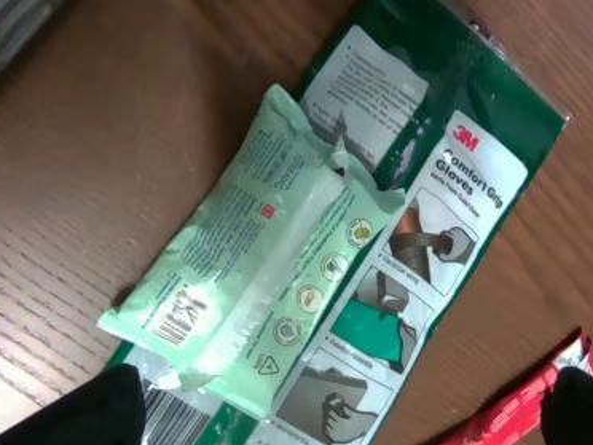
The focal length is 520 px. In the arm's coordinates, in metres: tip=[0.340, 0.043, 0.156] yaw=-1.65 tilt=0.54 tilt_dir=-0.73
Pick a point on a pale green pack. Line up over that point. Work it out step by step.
Pale green pack: at (227, 303)
Spot straight below the gripper: (231, 280)
Error right in the image ≈ -0.002 m
Error up in the image ≈ -0.010 m
Image right, in the arm's axes = (cos(yaw), sin(yaw)) = (cos(-1.65), sin(-1.65)) = (-0.079, -0.997)
Image up, in the arm's axes = (-sin(yaw), cos(yaw)) = (0.997, -0.079)
Move = error right × image right + error up × image up = -0.002 × (-0.079, -0.997) + (-0.010) × (0.997, -0.079) = (-0.010, 0.003) m
Goal = tip + move = (0.340, 0.043) + (-0.010, 0.003) = (0.330, 0.046) m
Length of the move = √((-0.010)² + 0.003²) = 0.010 m
Lined up already (within 0.02 m)? 0.010 < 0.02, so yes
